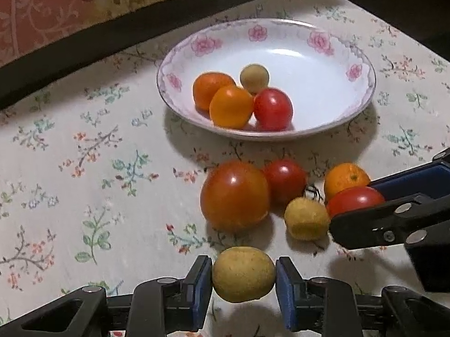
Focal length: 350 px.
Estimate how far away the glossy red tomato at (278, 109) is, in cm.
26.2
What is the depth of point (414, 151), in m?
0.26
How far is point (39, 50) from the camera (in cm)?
30.2
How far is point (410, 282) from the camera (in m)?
0.19
